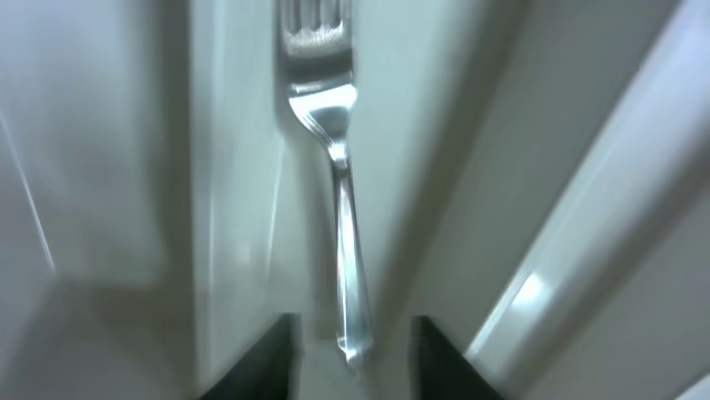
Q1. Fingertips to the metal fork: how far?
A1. 93 millimeters.

